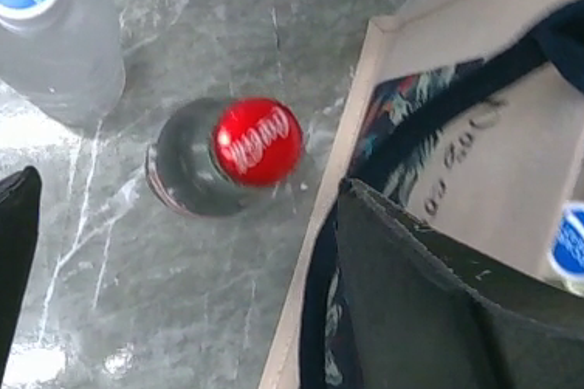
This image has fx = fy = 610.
### How far off is the Coca-Cola bottle at (222, 152) from whoever took this picture, in cm?
approximately 17.5 cm

### Please work out how wide the red cap at (256, 135) is. Report lengths in cm.
approximately 2.6 cm

### How far is the white Pocari bottle at (44, 13) from me, looking through this camera, in cm?
approximately 21.3 cm

### Camera-to-blue-white cap at (583, 245) range, in cm?
approximately 22.3 cm

